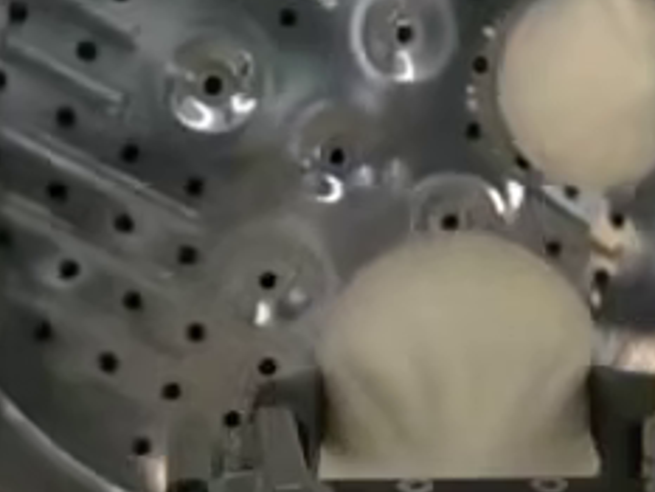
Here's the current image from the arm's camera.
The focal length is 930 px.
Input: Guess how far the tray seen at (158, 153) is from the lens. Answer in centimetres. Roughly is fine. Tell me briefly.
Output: Around 33 centimeters.
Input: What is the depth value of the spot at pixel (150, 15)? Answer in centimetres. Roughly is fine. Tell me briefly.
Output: I'd say 32 centimeters.
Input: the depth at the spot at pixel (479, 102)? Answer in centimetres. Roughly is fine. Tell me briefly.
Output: Roughly 35 centimeters from the viewpoint.
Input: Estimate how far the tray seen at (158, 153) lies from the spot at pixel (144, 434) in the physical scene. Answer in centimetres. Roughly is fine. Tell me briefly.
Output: Looks like 10 centimeters.
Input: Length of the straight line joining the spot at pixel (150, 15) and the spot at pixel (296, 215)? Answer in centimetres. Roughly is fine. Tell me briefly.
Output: My estimate is 9 centimeters.
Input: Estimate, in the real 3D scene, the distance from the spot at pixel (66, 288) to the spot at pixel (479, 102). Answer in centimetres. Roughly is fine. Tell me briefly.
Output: Best guess: 16 centimeters.
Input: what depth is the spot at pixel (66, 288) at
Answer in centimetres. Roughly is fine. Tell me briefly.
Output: Roughly 34 centimeters.
